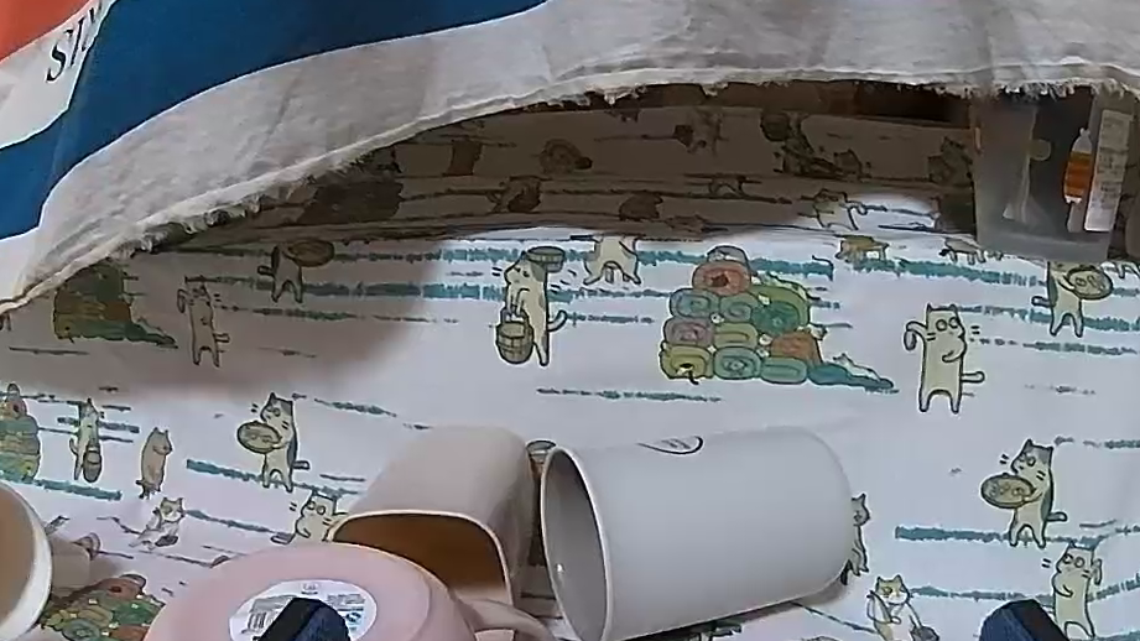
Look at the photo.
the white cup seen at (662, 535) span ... 5.2 inches
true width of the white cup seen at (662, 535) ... 2.8 inches
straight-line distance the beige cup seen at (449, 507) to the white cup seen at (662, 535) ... 3.0 inches
